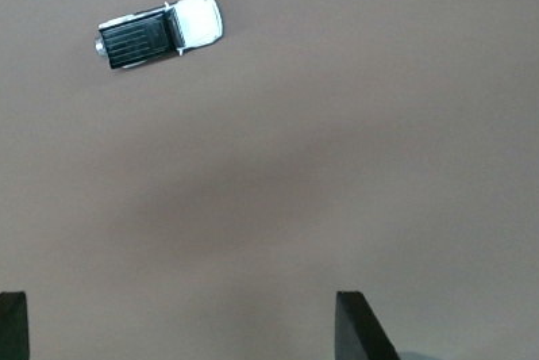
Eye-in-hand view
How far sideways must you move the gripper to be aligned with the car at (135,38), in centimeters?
Something like 7.4 centimeters left.
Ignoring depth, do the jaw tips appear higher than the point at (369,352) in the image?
Yes.
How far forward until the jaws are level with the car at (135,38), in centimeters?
About 38.7 centimeters, forward only.
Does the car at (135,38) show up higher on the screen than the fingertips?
Yes.
